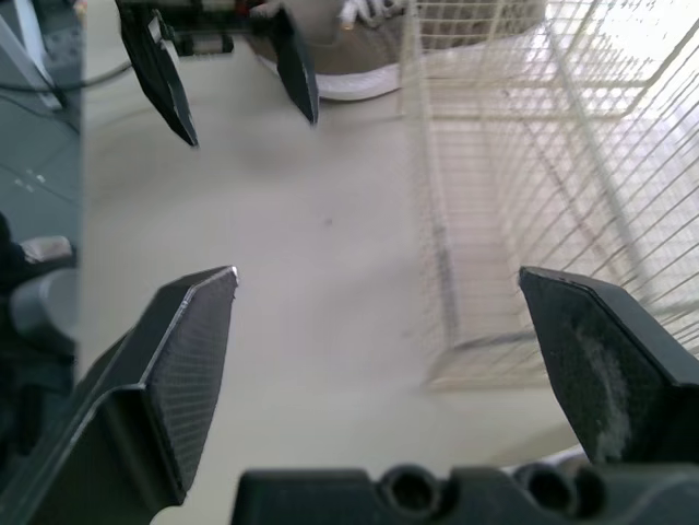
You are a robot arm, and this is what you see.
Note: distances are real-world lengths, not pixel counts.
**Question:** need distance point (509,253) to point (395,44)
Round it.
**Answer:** about 8 in

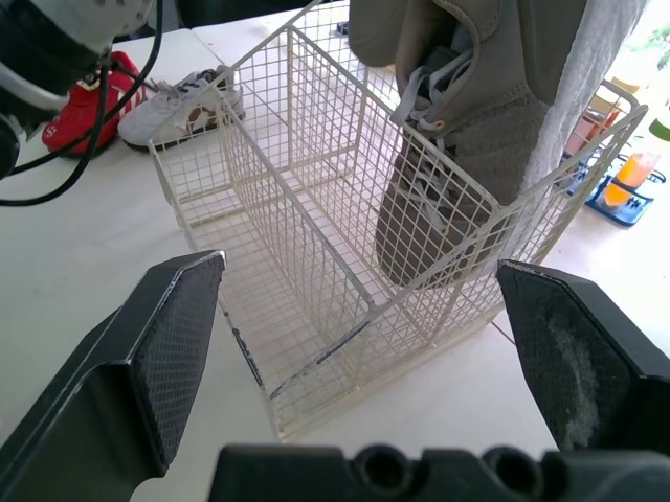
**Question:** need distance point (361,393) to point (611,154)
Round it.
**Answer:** about 9 in

